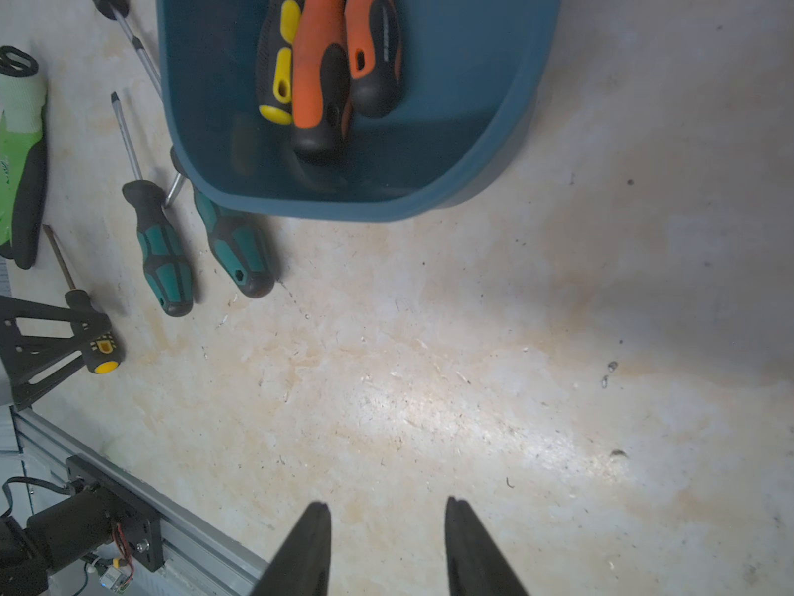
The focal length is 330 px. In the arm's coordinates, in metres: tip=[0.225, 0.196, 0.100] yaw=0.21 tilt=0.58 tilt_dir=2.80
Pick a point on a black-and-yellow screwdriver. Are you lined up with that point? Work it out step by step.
Black-and-yellow screwdriver: pixel (102, 354)
Going straight down, the gripper lands at: (476, 395)
Offset right in the picture: about -0.365 m
Offset up in the picture: about -0.028 m, after correcting for the viewing angle (in raw pixels, the point is above the landing spot)
Picture right, in the arm's axes = (cos(yaw), sin(yaw)) = (cos(0.21), sin(0.21)) = (0.978, 0.208)
Picture up, in the arm's axes = (-sin(yaw), cos(yaw)) = (-0.208, 0.978)
Move = offset right * picture right + offset up * picture up = -0.365 * (0.978, 0.208) + (-0.028) * (-0.208, 0.978) = (-0.351, -0.103) m
Target = tip + move = (0.225, 0.196) + (-0.351, -0.103) = (-0.126, 0.093) m
Length of the move = sqrt((-0.351)^2 + (-0.103)^2) = 0.366 m
Lined up (within 0.02 m)? 0.366 >= 0.02, so no
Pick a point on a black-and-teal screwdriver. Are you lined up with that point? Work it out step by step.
Black-and-teal screwdriver: pixel (168, 274)
Going straight down, the gripper lands at: (476, 395)
Offset right in the picture: about -0.221 m
Offset up in the picture: about 0.051 m
Picture right, in the arm's axes = (cos(yaw), sin(yaw)) = (cos(0.21), sin(0.21)) = (0.978, 0.208)
Picture up, in the arm's axes = (-sin(yaw), cos(yaw)) = (-0.208, 0.978)
Move = offset right * picture right + offset up * picture up = -0.221 * (0.978, 0.208) + 0.051 * (-0.208, 0.978) = (-0.227, 0.004) m
Target = tip + move = (0.225, 0.196) + (-0.227, 0.004) = (-0.002, 0.200) m
Length of the move = sqrt((-0.227)^2 + 0.004^2) = 0.227 m
Lined up (within 0.02 m)? 0.227 >= 0.02, so no
